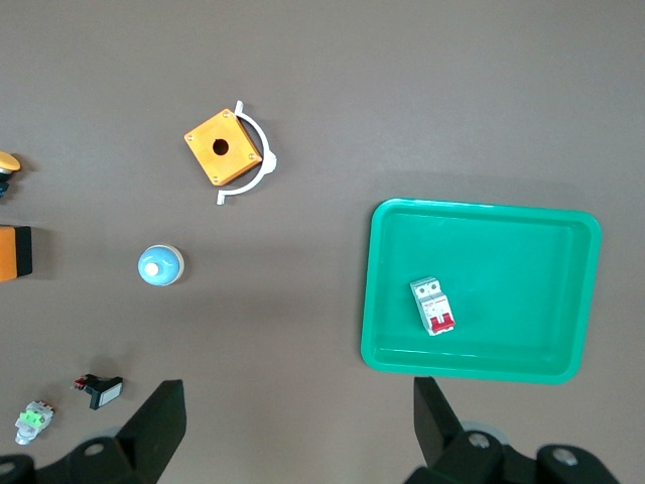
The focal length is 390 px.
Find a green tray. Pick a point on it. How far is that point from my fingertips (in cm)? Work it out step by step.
Where the fingertips would meet: at (299, 385), depth ≈ 16.4 cm
Green tray: at (514, 267), depth ≈ 58.9 cm
Ahead = object depth − fingertip depth = 58.9 − 16.4 = 42.5 cm
Right of the fingertips ≈ 29.8 cm
Down from the fingertips ≈ -2.3 cm
Distance = √(ahead² + right² + down²) = √(42.5² + 29.8² + (-2.3)²) = 52.0 cm
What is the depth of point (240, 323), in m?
0.615
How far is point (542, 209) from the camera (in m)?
0.554
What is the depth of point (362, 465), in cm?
64.3
